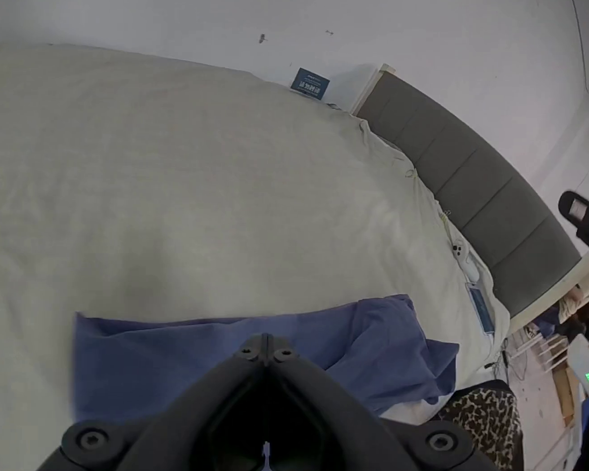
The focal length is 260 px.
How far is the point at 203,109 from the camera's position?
507 millimetres

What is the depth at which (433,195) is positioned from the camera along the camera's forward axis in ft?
2.704

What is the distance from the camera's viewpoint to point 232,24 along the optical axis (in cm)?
76.1

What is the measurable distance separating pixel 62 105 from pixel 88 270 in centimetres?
36.9

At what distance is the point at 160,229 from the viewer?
0.895 feet

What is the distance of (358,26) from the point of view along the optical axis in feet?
2.971

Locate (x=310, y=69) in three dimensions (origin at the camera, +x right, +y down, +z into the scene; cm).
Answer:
(9.4, -77.7, 103.4)

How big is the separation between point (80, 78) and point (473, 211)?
3.815 feet

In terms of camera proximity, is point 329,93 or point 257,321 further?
point 329,93

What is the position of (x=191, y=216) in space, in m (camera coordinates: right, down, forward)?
(-0.132, -0.025, 0.309)

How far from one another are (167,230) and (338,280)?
248 millimetres

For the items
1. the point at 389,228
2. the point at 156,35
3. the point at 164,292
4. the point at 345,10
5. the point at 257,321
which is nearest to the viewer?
the point at 164,292

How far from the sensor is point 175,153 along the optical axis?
0.367m

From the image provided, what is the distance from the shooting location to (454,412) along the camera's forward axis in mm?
371

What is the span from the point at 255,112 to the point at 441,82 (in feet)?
4.610

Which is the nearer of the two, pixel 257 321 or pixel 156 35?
pixel 257 321

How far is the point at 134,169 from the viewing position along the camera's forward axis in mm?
305

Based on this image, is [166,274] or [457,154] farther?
[457,154]

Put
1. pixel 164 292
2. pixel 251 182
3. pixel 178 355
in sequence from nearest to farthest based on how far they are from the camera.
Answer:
pixel 178 355 → pixel 164 292 → pixel 251 182

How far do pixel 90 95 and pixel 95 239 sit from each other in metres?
0.373

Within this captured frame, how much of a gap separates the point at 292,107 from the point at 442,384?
858 mm

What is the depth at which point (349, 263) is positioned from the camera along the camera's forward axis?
16.25 inches

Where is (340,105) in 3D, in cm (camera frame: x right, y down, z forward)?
(26.1, -68.9, 123.7)
